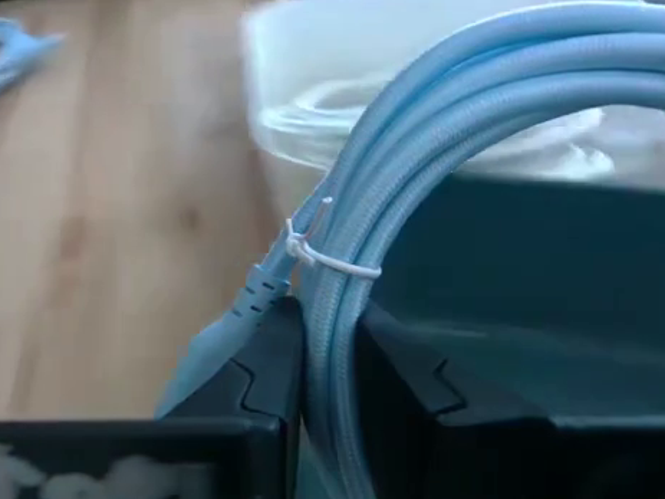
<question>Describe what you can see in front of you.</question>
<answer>Your black gripper is at a coiled light blue braided cable held with a twist tie, with a dark teal bin and a whitish translucent container behind it on a wooden surface.</answer>
<question>From where this photo was taken, how far away is the dark teal bin at column 550, row 289? Write numbers in words.</question>
<answer>eighteen centimetres</answer>
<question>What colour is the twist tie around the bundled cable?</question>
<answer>The twist tie is white.</answer>
<question>Estimate the distance from the camera to the white bin at column 306, row 61. Write numbers in words.</question>
<answer>twenty-seven centimetres</answer>
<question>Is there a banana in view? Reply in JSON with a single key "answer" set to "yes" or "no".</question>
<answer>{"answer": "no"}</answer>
